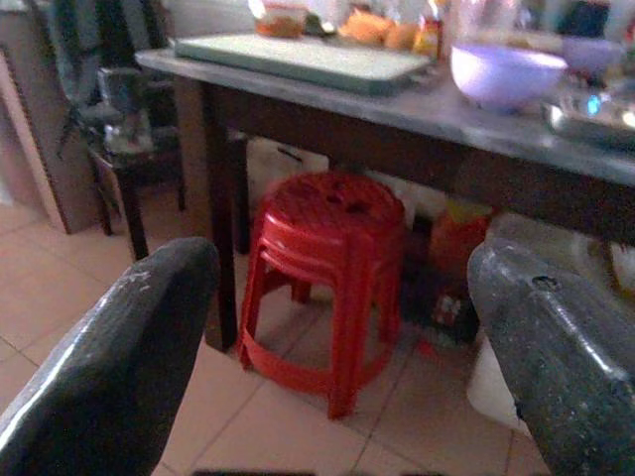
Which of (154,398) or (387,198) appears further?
(387,198)

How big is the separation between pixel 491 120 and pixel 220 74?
0.38 meters

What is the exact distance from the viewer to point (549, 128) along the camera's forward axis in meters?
0.47

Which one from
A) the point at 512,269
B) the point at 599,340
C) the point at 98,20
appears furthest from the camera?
the point at 98,20

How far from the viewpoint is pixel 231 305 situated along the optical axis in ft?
3.27

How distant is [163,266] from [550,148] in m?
0.45

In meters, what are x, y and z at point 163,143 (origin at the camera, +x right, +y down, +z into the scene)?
(-0.422, -0.246, 1.060)

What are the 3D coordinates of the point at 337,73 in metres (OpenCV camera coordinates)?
(0.020, -0.221, 0.547)

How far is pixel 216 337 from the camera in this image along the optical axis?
3.382ft

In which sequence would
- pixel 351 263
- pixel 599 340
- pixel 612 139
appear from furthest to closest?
pixel 351 263 > pixel 612 139 > pixel 599 340

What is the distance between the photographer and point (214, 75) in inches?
23.46

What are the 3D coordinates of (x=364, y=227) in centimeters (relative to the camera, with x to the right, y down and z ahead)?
(7.7, -1.6, 74.7)

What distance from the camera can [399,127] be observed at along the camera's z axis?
0.48 meters

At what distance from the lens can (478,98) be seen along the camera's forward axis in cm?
51.6

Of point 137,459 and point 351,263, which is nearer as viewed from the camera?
point 137,459

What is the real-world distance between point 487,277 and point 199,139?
701 mm

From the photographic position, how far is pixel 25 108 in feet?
3.79

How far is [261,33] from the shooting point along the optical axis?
795 mm

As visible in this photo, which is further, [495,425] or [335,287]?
[495,425]

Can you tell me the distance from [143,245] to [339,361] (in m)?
0.66

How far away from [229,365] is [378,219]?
0.56 m

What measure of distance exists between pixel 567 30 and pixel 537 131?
573 millimetres

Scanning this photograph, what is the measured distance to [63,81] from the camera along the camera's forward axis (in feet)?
3.31
